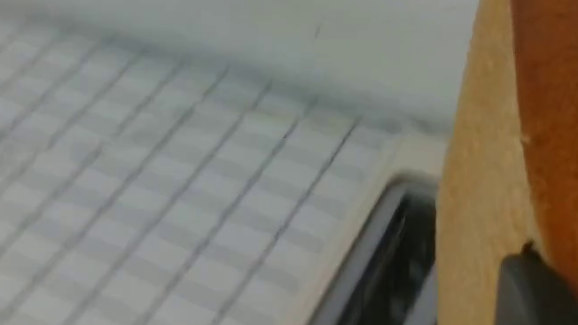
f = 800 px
- What's the camera depth reading for the spot at pixel [105, 170] in centimetres? Format: JSON
- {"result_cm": 67.2}
- Between the spot at pixel [109, 104] and the spot at pixel [360, 246], what's closest to the camera? Format: JSON
- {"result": "spot at pixel [360, 246]"}
- checking depth order, the spot at pixel [321, 266] or the spot at pixel [222, 26] nearer the camera? Format: JSON
- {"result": "spot at pixel [321, 266]"}
- Estimate how far from the lens the spot at pixel [326, 142] is. In centimetres, please. Format: JSON
- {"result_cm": 66.1}
- how far is it the spot at pixel [326, 142] to the spot at pixel [105, 170]
In centimetres, please. Format: JSON
- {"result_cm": 18.7}
- Work out how far the spot at pixel [222, 26] is from the spot at pixel [109, 104]. In centimetres, please. Format: JSON
- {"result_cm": 13.4}
- Estimate the distance from the camera to the spot at pixel [248, 254]. In centimetres, please. Format: JSON
- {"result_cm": 59.7}
